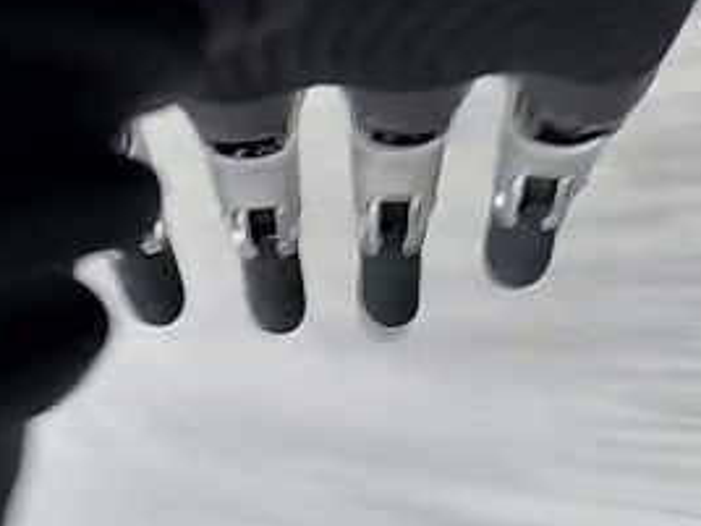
Assess if point (639, 92) is at a larger distance from the camera than point (602, 396). True or false?
false

Assess if point (563, 273) is at a larger distance from the camera than point (221, 58). True or false?
true

Assess if point (320, 66) is at a larger distance from the camera than point (333, 427). True or false?
false

How far into the scene is point (210, 438), counting from the camera (inches)? Leave out the unit.
32.5

How far is point (333, 427) away from point (639, 92) (inches)? Leave out the unit.
26.0

If I drew a straight line from point (210, 438) to point (602, 396), how long would it be (inches)? Leave out the unit.
15.5

